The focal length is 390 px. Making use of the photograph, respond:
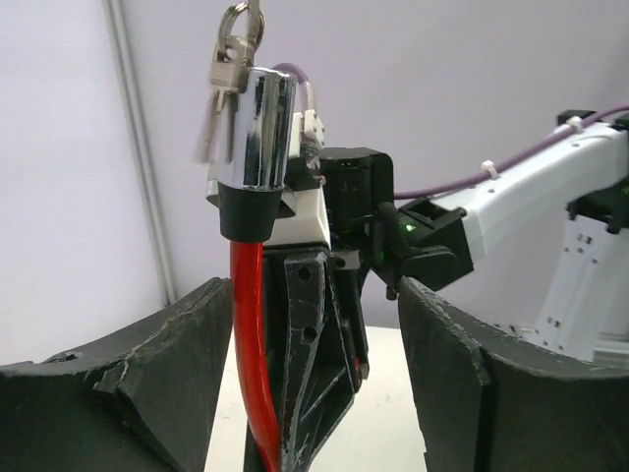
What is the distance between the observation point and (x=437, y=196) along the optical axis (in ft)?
1.179

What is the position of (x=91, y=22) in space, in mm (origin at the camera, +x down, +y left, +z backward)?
(-405, 416, -709)

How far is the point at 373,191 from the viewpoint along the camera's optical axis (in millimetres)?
298

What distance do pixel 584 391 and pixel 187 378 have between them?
0.087 metres

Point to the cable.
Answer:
(252, 374)

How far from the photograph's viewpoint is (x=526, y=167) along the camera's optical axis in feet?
1.129

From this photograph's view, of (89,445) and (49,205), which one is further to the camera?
(49,205)

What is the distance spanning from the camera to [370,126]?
0.717m

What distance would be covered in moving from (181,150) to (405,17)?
511mm

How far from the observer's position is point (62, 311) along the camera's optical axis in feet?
2.212

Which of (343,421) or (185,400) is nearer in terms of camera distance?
(185,400)

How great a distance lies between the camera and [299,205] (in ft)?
0.722

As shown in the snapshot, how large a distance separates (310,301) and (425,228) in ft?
0.496

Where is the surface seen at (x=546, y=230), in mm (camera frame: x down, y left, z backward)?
(-17, -439, -723)

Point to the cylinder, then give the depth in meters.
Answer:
(257,128), 0.131 meters

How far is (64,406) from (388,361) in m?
0.711

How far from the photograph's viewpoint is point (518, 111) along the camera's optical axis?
65.3 centimetres

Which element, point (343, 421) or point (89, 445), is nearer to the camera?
point (89, 445)

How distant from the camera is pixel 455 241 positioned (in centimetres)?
32.0
